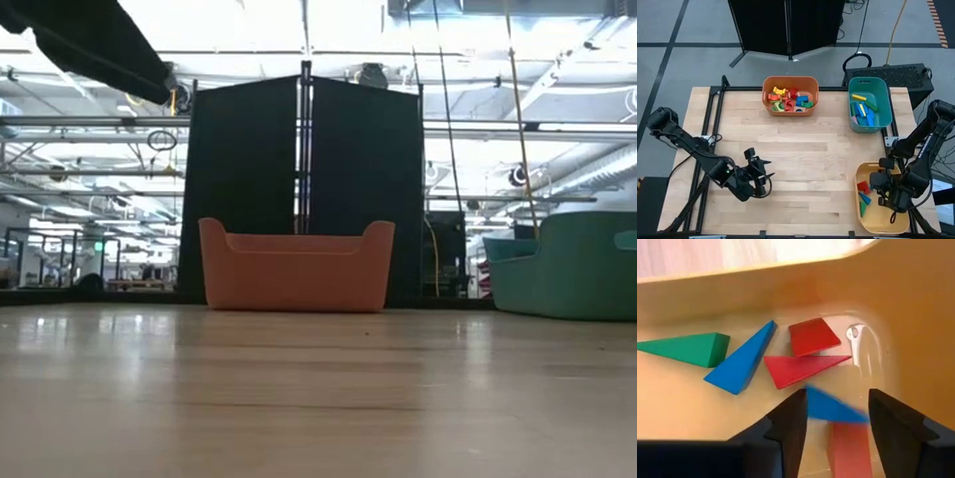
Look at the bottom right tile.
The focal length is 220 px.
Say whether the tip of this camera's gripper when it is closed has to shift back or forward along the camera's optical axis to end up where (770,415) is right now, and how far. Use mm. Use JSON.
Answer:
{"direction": "back", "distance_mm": 32}

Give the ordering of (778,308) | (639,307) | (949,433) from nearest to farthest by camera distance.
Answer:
1. (949,433)
2. (639,307)
3. (778,308)

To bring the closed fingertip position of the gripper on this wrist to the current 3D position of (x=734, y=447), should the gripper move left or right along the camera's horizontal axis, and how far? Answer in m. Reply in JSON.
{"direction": "left", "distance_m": 0.032}

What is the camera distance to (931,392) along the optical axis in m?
0.135

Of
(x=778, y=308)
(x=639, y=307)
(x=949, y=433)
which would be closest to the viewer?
(x=949, y=433)

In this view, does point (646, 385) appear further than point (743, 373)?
Yes

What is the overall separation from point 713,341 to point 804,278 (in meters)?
0.079

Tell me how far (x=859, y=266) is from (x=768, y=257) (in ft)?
0.319

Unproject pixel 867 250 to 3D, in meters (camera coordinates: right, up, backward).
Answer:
(0.036, 0.055, -0.105)

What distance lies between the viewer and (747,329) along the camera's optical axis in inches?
7.41

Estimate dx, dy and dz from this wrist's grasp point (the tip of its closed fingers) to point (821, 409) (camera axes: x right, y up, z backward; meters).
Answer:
(-0.003, -0.018, -0.047)

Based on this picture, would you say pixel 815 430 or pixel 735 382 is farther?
pixel 815 430

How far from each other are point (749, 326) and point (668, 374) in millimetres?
79

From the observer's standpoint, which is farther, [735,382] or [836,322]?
[836,322]

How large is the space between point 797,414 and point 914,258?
0.096m

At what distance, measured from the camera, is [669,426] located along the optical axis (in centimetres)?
19.2

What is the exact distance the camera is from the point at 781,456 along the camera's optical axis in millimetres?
61

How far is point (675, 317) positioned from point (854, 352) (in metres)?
0.146

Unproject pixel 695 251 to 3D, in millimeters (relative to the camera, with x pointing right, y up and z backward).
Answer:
(-85, 91, -192)

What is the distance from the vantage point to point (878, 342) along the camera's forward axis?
18.4 cm

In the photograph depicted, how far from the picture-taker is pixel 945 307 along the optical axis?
0.357 feet

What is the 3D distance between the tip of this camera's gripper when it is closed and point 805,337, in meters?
0.056

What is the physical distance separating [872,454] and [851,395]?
0.056 m

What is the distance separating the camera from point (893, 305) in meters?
0.153

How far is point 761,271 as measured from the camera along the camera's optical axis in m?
0.116

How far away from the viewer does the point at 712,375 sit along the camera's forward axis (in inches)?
6.23

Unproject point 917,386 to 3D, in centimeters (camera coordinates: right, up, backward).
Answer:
(9.0, -2.1, -15.1)
